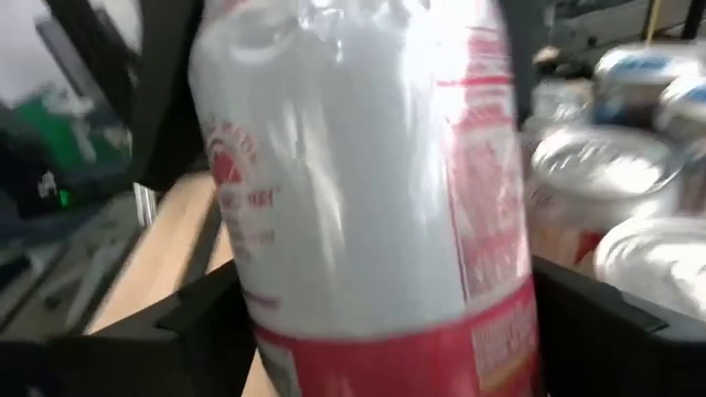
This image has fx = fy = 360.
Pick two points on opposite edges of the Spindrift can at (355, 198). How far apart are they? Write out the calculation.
Real size ~ 5.7 cm
Opposite edges: (223, 212), (521, 182)
Size in pixels = sqrt((521 - 223)**2 + (212 - 182)**2) = 300 px
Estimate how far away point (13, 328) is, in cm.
159.4
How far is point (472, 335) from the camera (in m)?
0.063
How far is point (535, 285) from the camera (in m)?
0.085
